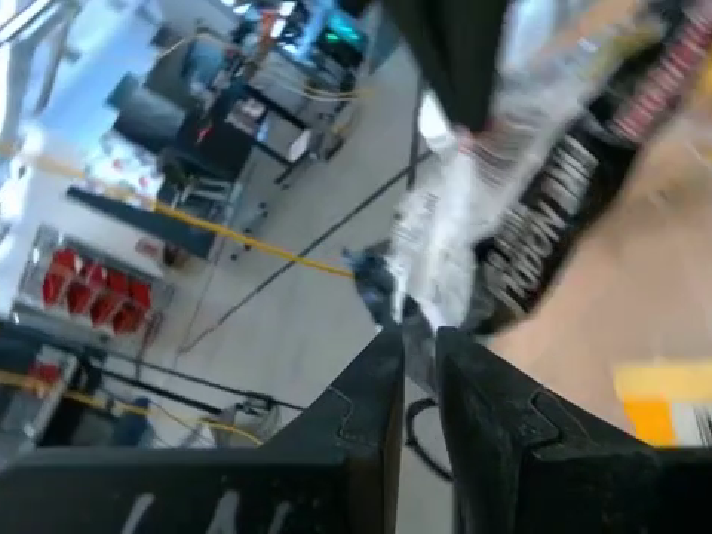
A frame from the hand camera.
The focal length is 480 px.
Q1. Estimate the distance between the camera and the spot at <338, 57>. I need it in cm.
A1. 405.8 centimeters.

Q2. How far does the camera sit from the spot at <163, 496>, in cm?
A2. 3.6 centimeters.

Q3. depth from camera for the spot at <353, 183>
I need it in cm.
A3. 314.7 centimeters.

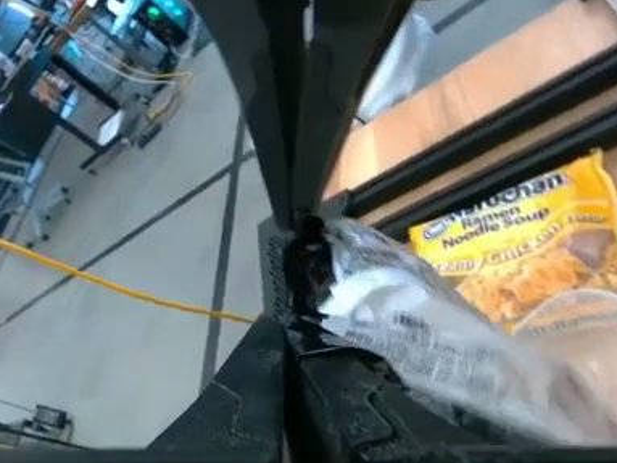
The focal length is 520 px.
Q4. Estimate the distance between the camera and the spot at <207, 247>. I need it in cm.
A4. 229.3 centimeters.

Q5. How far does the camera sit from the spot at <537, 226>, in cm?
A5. 34.5 centimeters.

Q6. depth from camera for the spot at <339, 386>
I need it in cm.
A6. 7.4 centimeters.

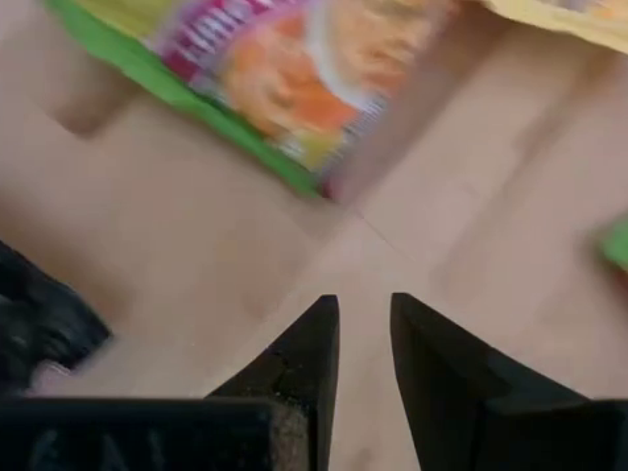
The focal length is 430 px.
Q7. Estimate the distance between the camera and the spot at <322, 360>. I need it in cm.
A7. 7.0 centimeters.

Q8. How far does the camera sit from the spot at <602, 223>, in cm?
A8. 19.8 centimeters.

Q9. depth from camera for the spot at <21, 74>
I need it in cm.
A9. 15.8 centimeters.

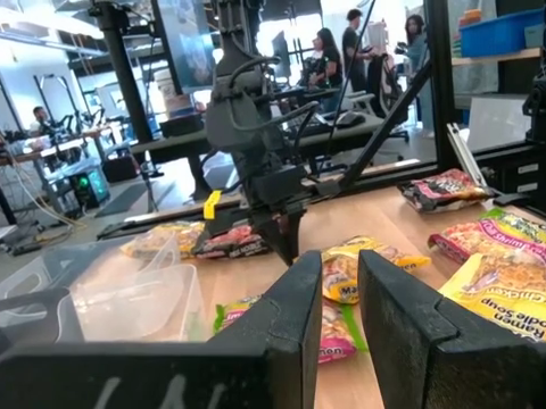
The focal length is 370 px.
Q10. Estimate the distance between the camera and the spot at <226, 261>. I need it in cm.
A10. 56.4 centimeters.

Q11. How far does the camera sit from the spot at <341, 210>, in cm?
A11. 66.1 centimeters.

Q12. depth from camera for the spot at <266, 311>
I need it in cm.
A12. 6.9 centimeters.

